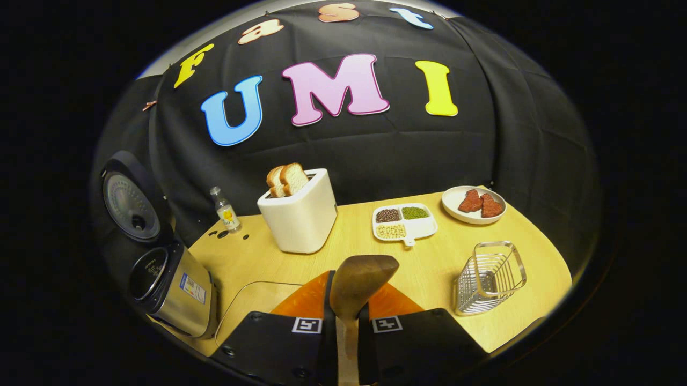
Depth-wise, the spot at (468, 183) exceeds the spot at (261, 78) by 23.0 centimetres.
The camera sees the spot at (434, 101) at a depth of 51.8 centimetres.
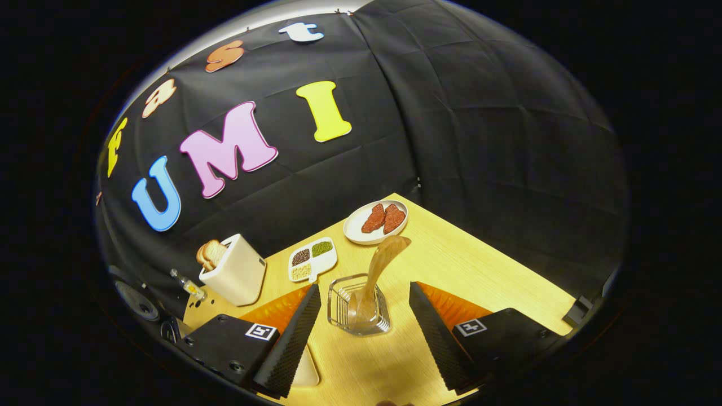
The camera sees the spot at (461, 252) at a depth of 32.5 centimetres.
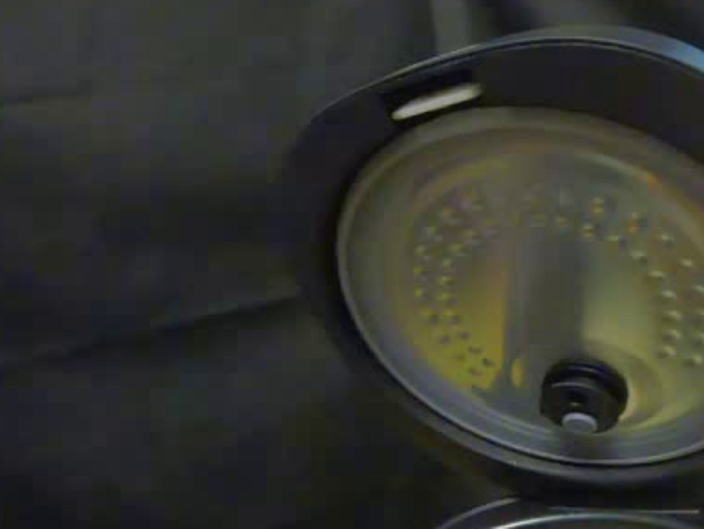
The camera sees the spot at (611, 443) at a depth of 23.4 centimetres.
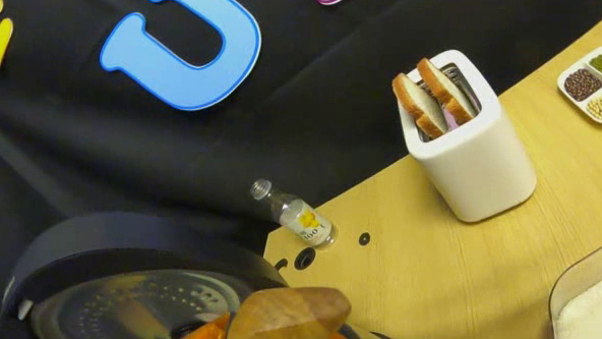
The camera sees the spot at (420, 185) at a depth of 55.4 centimetres.
